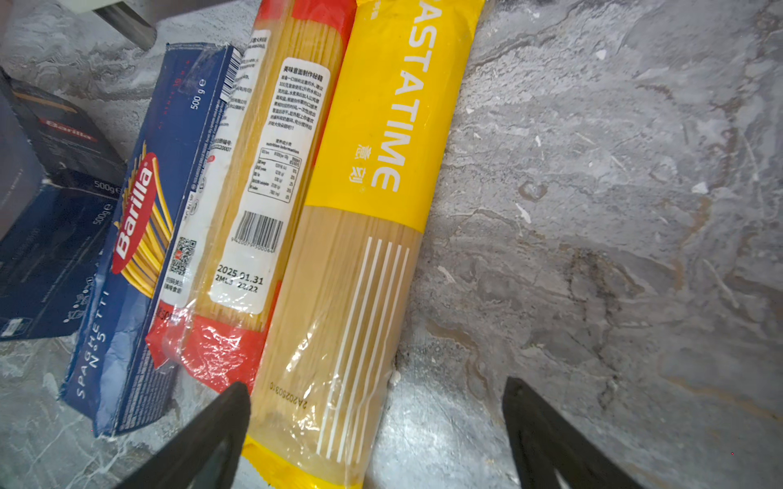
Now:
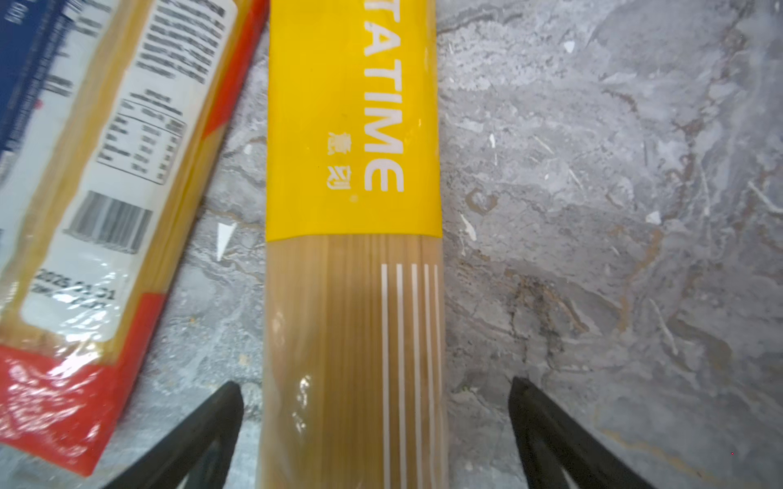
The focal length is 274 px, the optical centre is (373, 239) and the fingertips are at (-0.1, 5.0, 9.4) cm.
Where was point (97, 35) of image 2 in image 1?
[244, 108]
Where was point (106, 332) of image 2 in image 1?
[258, 307]
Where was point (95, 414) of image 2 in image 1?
[251, 365]
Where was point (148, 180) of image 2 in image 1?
[280, 200]
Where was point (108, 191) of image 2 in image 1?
[256, 210]
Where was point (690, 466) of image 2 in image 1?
[763, 409]
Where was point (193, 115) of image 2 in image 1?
[305, 152]
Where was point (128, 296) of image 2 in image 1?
[270, 282]
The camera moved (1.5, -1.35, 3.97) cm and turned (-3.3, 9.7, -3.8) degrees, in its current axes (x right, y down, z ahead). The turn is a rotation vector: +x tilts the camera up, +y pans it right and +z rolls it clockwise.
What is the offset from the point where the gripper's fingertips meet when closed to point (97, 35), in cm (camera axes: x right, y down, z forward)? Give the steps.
Same point in image 1: (244, 108)
Lens distortion: small
With the camera's turn undone = (244, 108) rotated by (3.3, -9.7, 3.8) degrees = (187, 62)
Parallax in x = 187 - 97 = 90 px
Pixels from centre = 187 - 373 = -186 px
Depth = (focal length * move right - pixels from centre * move ahead) / parallax = (274 * 1.5 - (-186) * 3.97) / 90 = (411 - (-738.42)) / 90 = 1149.42 / 90 = 12.8 cm
Right of the camera ~ -13.0 cm
Down from the camera ~ -9.0 cm
From the fingertips = (right, down, depth) - fingertips = (-13.0, -9.0, 12.8) - (-0.1, 5.0, 9.4) = (-12.9, -14.0, 3.4) cm
Is that point where the fingertips would close? no
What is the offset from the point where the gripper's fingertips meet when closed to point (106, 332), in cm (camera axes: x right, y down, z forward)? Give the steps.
Same point in image 1: (258, 307)
Lens distortion: small
With the camera's turn undone = (258, 307) rotated by (3.3, -9.7, 3.8) degrees = (196, 286)
Parallax in x = 196 - 106 = 90 px
Pixels from centre = 196 - 373 = -177 px
Depth = (focal length * move right - pixels from centre * move ahead) / parallax = (274 * 1.5 - (-177) * 3.97) / 90 = (411 - (-702.69)) / 90 = 1113.69 / 90 = 12.4 cm
Right of the camera ~ -12.1 cm
Down from the camera ~ 4.0 cm
From the fingertips = (right, down, depth) - fingertips = (-12.1, 4.0, 12.4) - (-0.1, 5.0, 9.4) = (-12.0, -1.0, 3.0) cm
Is that point where the fingertips would close? no
